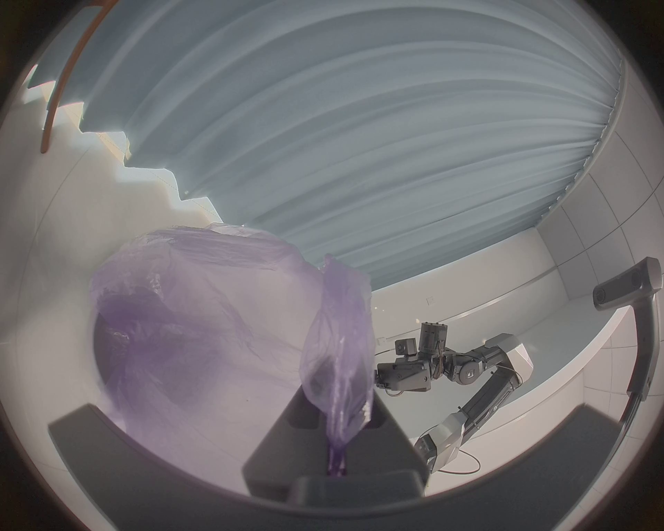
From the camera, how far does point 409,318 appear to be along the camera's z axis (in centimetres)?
186.0

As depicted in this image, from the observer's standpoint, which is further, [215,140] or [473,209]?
[473,209]

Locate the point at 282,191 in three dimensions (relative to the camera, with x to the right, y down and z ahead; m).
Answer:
(-0.173, -0.268, 0.590)

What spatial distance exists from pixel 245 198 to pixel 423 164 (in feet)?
2.28

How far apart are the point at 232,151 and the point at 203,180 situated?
0.13m

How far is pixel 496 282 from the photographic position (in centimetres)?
155.9

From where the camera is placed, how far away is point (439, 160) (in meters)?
0.57

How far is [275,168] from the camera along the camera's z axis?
54.5 centimetres

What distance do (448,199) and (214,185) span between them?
1101 millimetres

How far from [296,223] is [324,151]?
0.33 m

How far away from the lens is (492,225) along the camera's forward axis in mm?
1175

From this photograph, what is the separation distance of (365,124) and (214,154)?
46.8cm

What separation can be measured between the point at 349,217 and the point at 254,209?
0.45 metres

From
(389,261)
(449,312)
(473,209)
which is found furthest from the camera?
(449,312)

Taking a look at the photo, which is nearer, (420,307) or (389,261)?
(389,261)

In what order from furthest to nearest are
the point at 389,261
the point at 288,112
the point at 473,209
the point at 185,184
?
the point at 389,261 > the point at 473,209 > the point at 185,184 > the point at 288,112

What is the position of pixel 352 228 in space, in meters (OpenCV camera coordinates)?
(0.111, -0.204, 0.923)

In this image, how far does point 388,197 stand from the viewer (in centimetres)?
78.8

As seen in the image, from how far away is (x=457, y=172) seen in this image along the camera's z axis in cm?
62.2

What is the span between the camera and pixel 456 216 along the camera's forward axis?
0.97 metres

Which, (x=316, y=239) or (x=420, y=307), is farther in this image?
(x=420, y=307)

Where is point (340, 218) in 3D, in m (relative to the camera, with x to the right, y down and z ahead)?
(0.041, -0.239, 0.857)

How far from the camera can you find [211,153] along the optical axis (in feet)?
1.33
